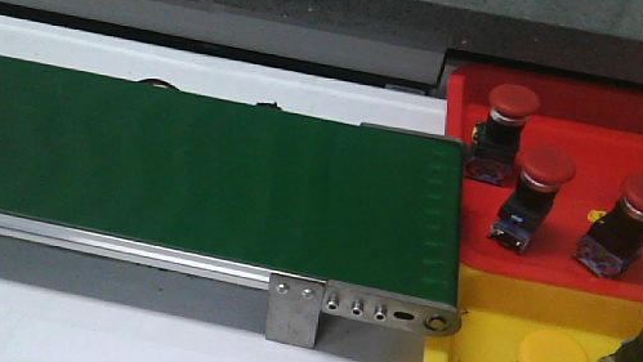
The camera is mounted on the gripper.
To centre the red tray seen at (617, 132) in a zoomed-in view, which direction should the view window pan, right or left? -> right
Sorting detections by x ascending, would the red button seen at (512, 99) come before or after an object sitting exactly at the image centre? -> after
